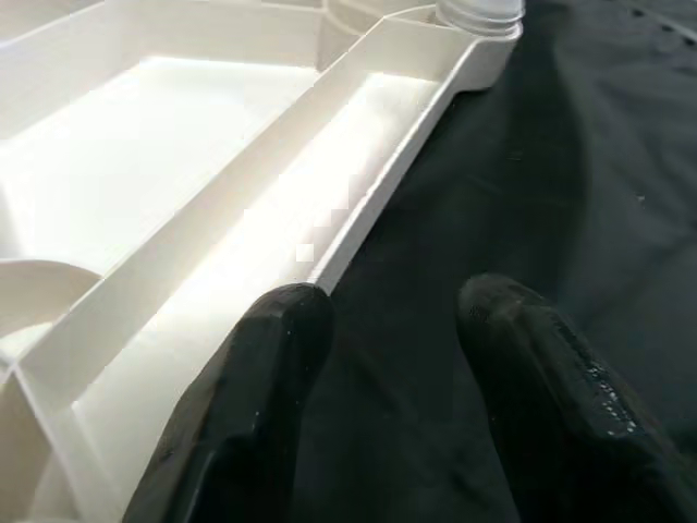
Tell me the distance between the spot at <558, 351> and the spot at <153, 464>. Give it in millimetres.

about 59 mm

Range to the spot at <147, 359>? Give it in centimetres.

about 14.7 cm

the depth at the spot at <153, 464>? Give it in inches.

about 2.3 in

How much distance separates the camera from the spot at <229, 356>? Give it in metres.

about 0.067 m

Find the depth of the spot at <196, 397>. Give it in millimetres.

about 63 mm

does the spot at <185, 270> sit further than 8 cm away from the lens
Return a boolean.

true

